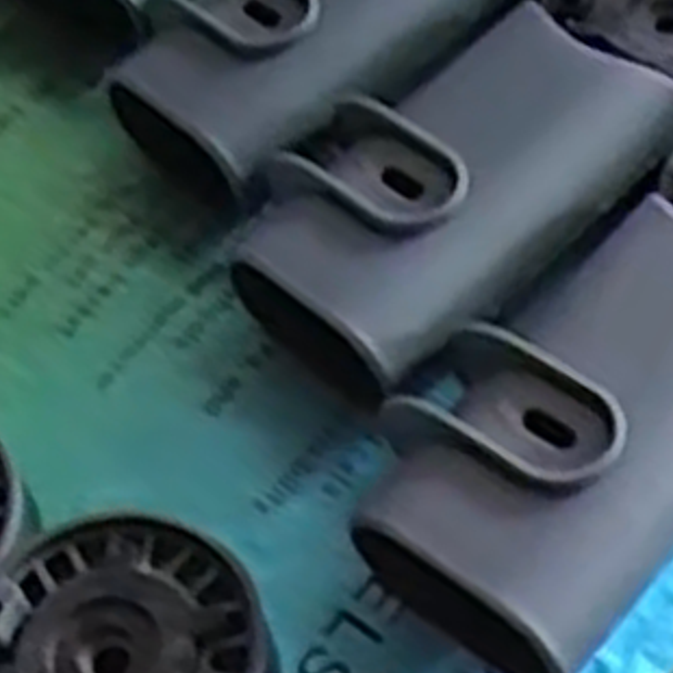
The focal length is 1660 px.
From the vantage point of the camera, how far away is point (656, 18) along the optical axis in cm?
42.6

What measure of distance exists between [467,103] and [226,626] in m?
0.136

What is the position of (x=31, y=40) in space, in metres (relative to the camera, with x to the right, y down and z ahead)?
(-0.087, -0.084, 0.467)

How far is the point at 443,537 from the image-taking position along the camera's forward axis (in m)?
0.326

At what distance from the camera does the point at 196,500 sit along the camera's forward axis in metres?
0.385

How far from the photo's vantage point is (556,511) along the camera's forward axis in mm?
328

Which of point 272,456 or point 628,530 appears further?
point 272,456

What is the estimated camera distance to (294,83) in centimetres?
40.9

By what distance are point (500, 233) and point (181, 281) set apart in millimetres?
91

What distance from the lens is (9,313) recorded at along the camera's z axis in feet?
1.402

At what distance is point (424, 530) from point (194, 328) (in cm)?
10.8

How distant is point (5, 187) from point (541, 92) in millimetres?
152

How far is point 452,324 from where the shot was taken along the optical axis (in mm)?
368

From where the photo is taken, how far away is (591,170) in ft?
1.260

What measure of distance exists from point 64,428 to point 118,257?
5.3 centimetres

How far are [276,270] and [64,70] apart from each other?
0.123 metres

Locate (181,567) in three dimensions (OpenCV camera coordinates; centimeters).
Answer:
(-3.3, 4.9, 35.4)

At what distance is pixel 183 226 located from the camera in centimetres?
42.6

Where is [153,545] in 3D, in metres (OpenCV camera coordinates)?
(-0.040, 0.045, 0.356)
